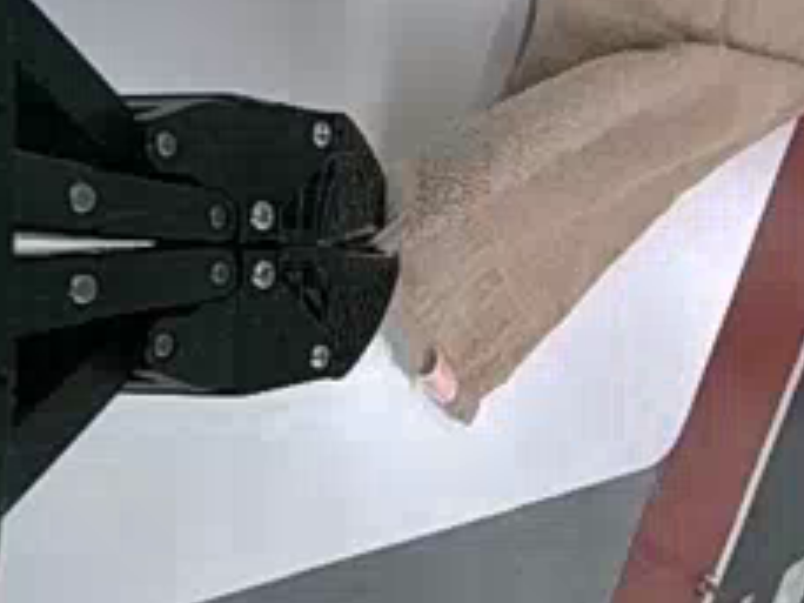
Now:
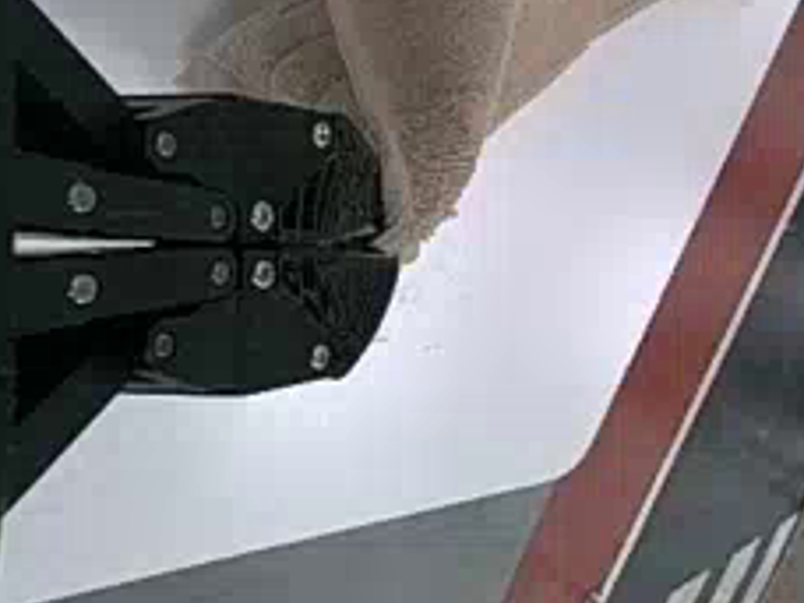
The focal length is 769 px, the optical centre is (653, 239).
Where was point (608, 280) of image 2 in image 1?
[683, 252]
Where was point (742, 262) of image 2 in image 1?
out of view
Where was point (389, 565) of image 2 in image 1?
[501, 557]
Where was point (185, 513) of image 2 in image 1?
[240, 535]
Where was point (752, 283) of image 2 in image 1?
out of view
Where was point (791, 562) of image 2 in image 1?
out of view
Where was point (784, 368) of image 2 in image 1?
out of view
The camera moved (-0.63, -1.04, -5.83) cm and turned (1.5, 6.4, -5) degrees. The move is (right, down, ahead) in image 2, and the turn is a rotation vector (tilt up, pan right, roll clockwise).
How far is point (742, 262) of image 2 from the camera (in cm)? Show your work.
Match in image 1: out of view, so can't triangulate
Depth ≈ 307.7 cm
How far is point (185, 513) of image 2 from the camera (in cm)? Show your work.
Match in image 1: (240, 535)
Lens distortion: small
Corrected for the turn = (240, 535) rotated by (-1.5, -6.4, 5) degrees = (89, 537)
Parallax in x = 89 − 185 = -96 px
Pixels from centre = 89 − 653 = -564 px
Depth = (focal length × move right − pixels from centre × move ahead) / parallax = (769 × (-0.63) − (-564) × (-5.83)) / (-96) = (-484.47 − 3288.12) / (-96) = -3772.59 / (-96) = 39.3 cm
